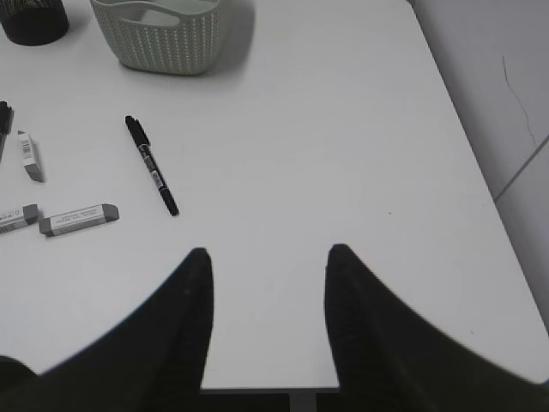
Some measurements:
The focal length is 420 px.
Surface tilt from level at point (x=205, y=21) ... 84°
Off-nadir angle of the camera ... 35°
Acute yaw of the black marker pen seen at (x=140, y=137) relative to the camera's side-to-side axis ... 61°
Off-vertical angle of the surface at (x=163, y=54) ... 8°
